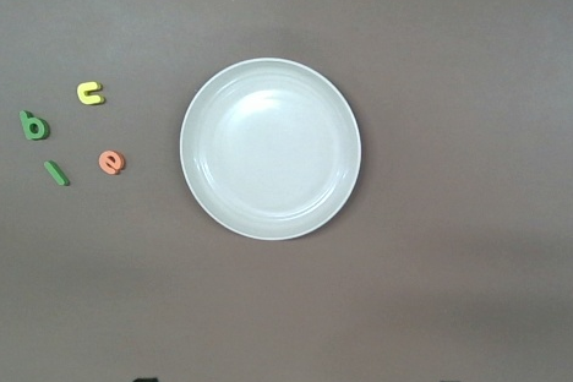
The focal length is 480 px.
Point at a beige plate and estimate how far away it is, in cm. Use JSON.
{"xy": [271, 148], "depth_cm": 53.9}
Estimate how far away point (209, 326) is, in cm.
59.3
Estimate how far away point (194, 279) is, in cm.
58.1
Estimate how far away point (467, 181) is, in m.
0.548
